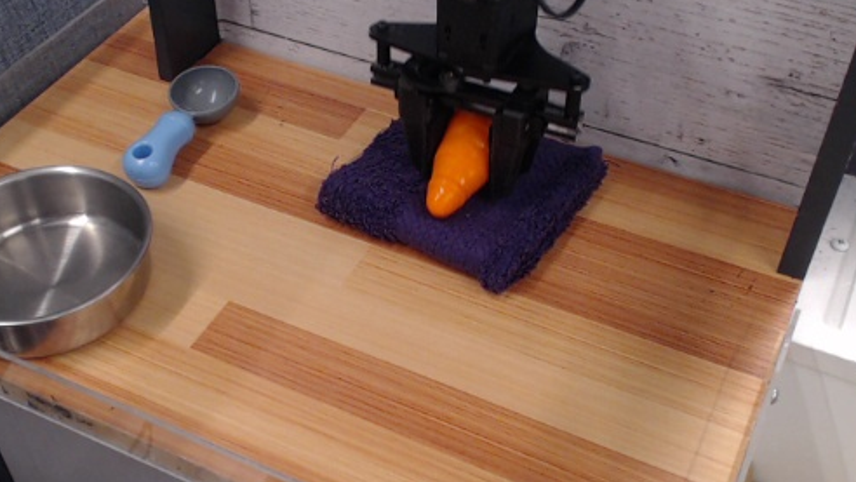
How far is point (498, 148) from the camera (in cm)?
46.9
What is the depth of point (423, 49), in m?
0.464
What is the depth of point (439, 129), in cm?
50.2
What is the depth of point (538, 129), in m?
0.464
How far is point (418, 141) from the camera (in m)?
0.491
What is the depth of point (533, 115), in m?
0.458
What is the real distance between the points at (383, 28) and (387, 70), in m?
0.019
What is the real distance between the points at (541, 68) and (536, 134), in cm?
3.3
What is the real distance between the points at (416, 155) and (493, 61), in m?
0.069
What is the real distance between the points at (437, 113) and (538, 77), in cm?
6.5
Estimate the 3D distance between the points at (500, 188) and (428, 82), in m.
0.058
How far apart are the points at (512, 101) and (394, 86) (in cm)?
5.9
